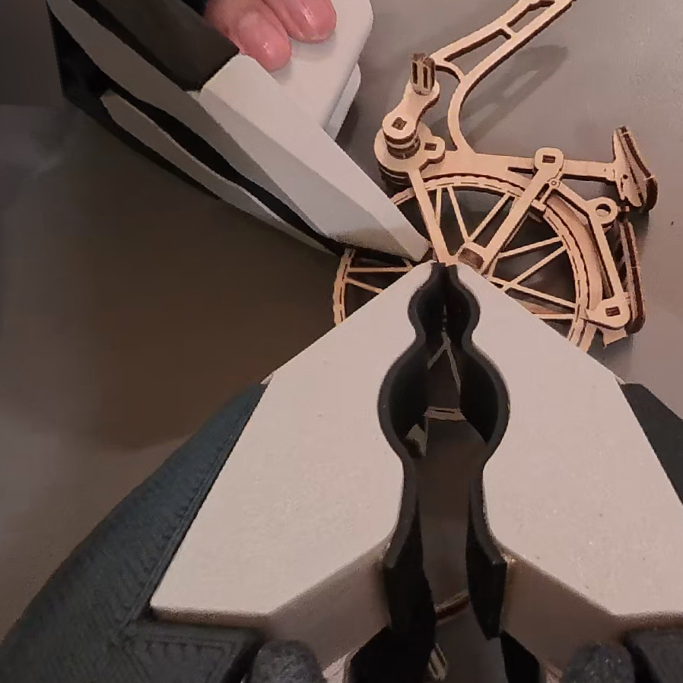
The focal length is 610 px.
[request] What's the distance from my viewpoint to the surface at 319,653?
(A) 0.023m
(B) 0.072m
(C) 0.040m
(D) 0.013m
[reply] (B)
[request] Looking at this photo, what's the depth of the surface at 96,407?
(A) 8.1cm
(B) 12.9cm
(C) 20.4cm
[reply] (C)
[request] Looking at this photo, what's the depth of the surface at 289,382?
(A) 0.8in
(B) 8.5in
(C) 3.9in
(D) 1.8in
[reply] (C)
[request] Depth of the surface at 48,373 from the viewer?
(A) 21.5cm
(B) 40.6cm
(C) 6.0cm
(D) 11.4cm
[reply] (A)
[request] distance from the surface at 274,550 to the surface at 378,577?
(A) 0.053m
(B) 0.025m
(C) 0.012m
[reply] (C)
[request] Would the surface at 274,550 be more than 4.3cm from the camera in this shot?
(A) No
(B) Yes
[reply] (B)
